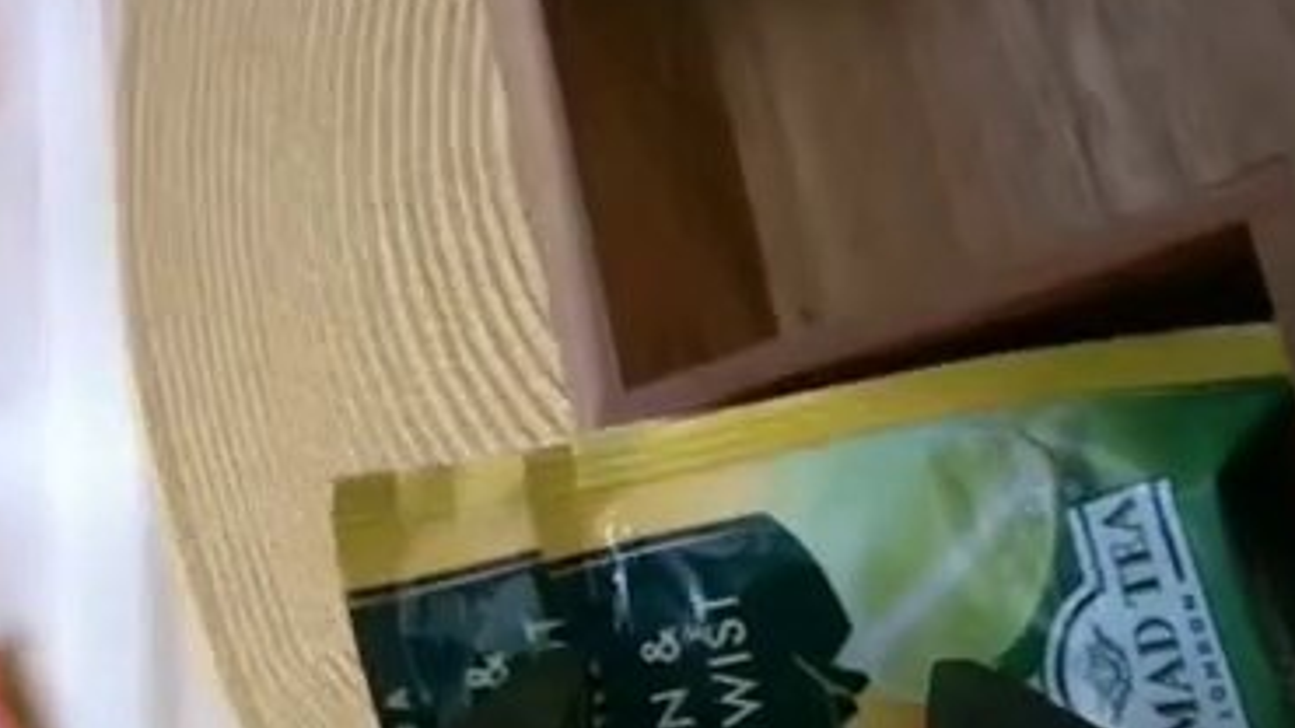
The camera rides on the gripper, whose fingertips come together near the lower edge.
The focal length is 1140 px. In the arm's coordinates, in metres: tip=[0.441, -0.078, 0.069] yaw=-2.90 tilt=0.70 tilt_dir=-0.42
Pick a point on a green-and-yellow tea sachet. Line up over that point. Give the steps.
Green-and-yellow tea sachet: pixel (957, 547)
Where the gripper would land: (776, 705)
Offset right in the picture ≈ 0.016 m
Offset up in the picture ≈ 0.015 m
Picture right, in the arm's axes = (cos(yaw), sin(yaw)) = (cos(-2.90), sin(-2.90)) = (-0.971, -0.239)
Picture up, in the arm's axes = (-sin(yaw), cos(yaw)) = (0.239, -0.971)
Move = offset right × picture right + offset up × picture up = 0.016 × (-0.971, -0.239) + 0.015 × (0.239, -0.971) = (-0.012, -0.018) m
Target = tip + move = (0.441, -0.078) + (-0.012, -0.018) = (0.429, -0.096) m
Length of the move = √((-0.012)² + (-0.018)²) = 0.022 m
Already lined up (within 0.02 m)? 0.022 ≥ 0.02, so no
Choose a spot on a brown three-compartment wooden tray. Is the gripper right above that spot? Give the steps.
Brown three-compartment wooden tray: pixel (946, 78)
Where the gripper would land: (776, 705)
Offset right in the picture ≈ 0.002 m
Offset up in the picture ≈ 0.079 m
Picture right, in the arm's axes = (cos(yaw), sin(yaw)) = (cos(-2.90), sin(-2.90)) = (-0.971, -0.239)
Picture up, in the arm's axes = (-sin(yaw), cos(yaw)) = (0.239, -0.971)
Move = offset right × picture right + offset up × picture up = 0.002 × (-0.971, -0.239) + 0.079 × (0.239, -0.971) = (0.017, -0.077) m
Target = tip + move = (0.441, -0.078) + (0.017, -0.077) = (0.458, -0.155) m
Length of the move = √(0.017² + (-0.077)²) = 0.079 m
Lined up (within 0.02 m)? 0.079 ≥ 0.02, so no
